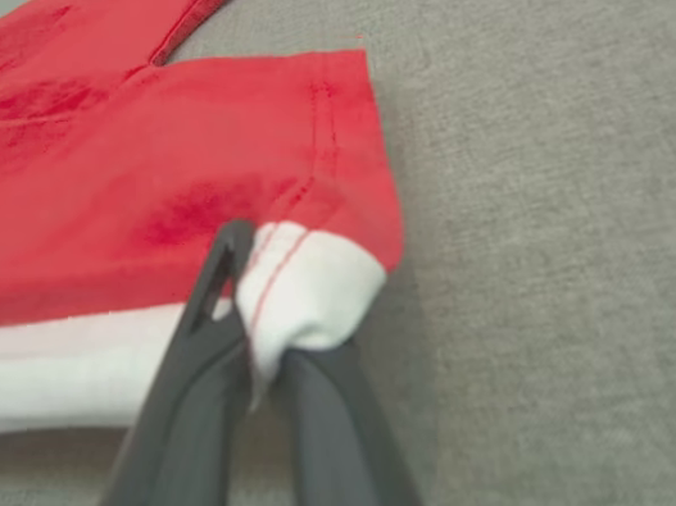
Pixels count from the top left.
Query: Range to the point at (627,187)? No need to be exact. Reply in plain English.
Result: Along the camera's viewing axis, the point at (627,187) is 0.16 meters out.
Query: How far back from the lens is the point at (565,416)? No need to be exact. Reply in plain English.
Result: From where the picture was taken, the point at (565,416) is about 0.13 meters away.
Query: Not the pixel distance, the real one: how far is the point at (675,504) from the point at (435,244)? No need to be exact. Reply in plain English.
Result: The distance of the point at (675,504) from the point at (435,244) is about 0.07 meters.
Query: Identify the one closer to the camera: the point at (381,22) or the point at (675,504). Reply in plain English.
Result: From the camera's viewpoint, the closer of the point at (381,22) and the point at (675,504) is the point at (675,504).
